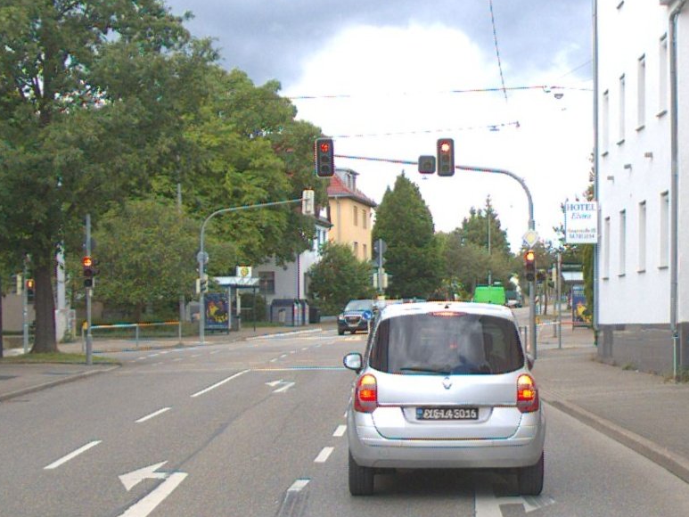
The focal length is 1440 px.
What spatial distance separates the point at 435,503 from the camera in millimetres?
11632

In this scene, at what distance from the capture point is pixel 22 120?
4338 cm

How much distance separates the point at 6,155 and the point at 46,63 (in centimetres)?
782

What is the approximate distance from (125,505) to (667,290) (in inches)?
721

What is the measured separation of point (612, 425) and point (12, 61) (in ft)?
97.2

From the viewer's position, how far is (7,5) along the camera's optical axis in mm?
43615

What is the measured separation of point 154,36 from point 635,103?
2449 centimetres

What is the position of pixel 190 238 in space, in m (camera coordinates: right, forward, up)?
(-7.36, 70.38, 0.88)

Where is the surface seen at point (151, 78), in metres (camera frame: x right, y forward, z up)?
(-5.70, 44.18, 5.11)

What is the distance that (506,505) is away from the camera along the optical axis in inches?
452

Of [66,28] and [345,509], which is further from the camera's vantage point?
[66,28]

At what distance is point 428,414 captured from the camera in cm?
1139

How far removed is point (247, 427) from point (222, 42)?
93.7 ft

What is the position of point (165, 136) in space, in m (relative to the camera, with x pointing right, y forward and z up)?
(-5.28, 43.78, 3.42)

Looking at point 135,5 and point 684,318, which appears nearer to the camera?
point 684,318

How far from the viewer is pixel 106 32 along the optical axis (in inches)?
1865

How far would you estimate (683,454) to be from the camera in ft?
46.4

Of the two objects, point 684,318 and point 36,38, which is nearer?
point 684,318

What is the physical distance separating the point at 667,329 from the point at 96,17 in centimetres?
2511

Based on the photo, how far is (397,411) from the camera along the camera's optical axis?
11398mm

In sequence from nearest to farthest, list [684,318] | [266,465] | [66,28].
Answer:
[266,465] < [684,318] < [66,28]

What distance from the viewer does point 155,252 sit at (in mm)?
69517

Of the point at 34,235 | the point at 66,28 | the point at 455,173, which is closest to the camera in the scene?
the point at 455,173
